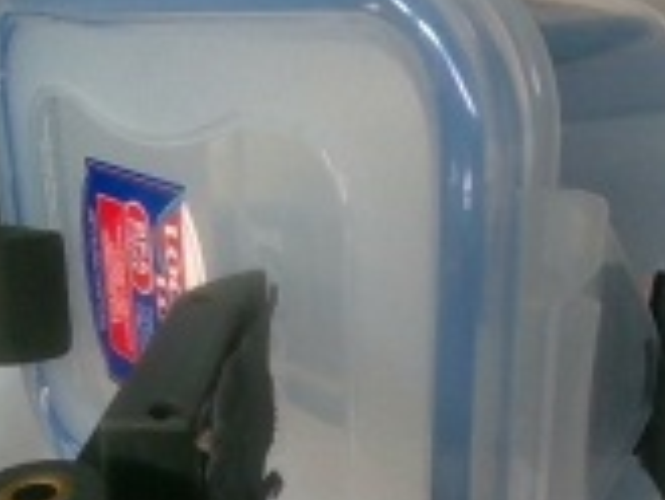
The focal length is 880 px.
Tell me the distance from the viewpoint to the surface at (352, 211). I'd say 86 millimeters.
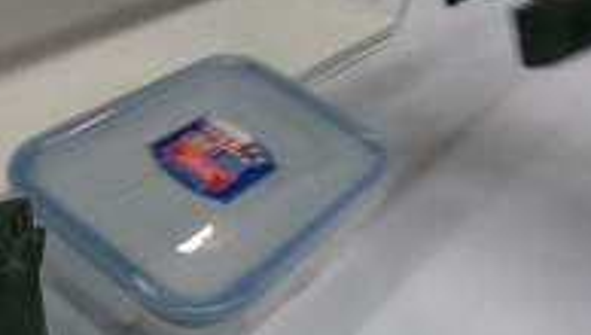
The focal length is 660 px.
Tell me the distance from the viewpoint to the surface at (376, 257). I'd say 287 millimeters.
